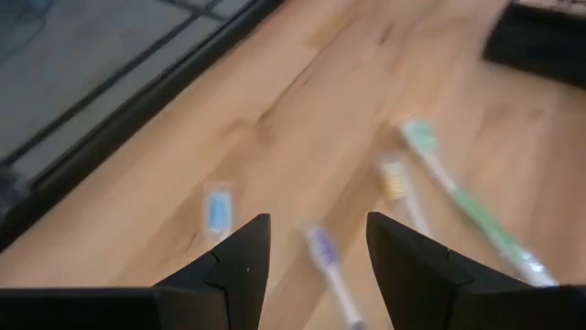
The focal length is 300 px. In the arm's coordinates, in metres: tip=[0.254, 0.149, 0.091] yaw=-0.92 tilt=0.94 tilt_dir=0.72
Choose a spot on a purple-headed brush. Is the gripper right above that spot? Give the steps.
Purple-headed brush: pixel (322, 249)
Going straight down, the gripper lands at: (326, 283)
Error right in the picture ≈ -0.001 m
Error up in the picture ≈ 0.021 m
Picture right, in the arm's axes = (cos(yaw), sin(yaw)) = (cos(-0.92), sin(-0.92)) = (0.606, -0.796)
Picture up, in the arm's axes = (-sin(yaw), cos(yaw)) = (0.796, 0.606)
Move = error right × picture right + error up × picture up = -0.001 × (0.606, -0.796) + 0.021 × (0.796, 0.606) = (0.016, 0.014) m
Target = tip + move = (0.254, 0.149) + (0.016, 0.014) = (0.270, 0.163) m
Length of the move = √(0.016² + 0.014²) = 0.021 m
Lined up (within 0.02 m)? 0.021 ≥ 0.02, so no
